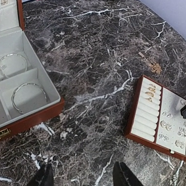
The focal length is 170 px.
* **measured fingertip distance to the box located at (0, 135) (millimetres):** 173
